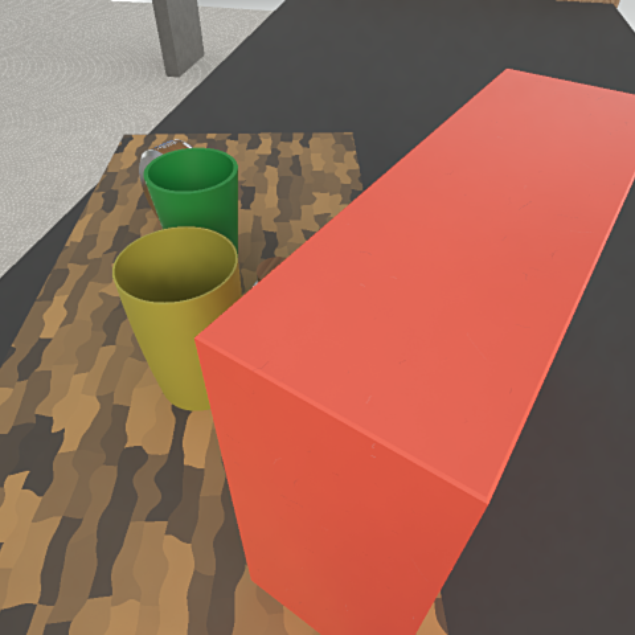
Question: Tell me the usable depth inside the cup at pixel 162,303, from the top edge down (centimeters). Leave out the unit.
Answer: 10

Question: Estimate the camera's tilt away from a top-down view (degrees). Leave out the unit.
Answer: 45

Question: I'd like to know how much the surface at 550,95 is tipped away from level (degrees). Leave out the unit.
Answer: 0

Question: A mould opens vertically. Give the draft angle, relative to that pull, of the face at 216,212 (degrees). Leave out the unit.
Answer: 6

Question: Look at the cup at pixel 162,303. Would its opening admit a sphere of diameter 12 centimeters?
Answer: No

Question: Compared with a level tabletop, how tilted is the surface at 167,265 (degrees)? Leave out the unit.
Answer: 89

